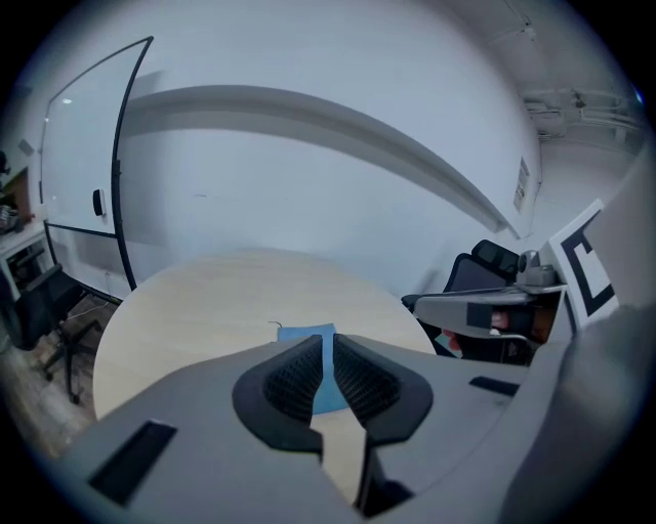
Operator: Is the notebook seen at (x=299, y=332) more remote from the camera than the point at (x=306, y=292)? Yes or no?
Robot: no
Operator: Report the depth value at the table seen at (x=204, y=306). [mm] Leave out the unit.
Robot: 374
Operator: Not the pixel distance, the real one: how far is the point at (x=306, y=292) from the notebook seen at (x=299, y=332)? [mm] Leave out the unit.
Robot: 200
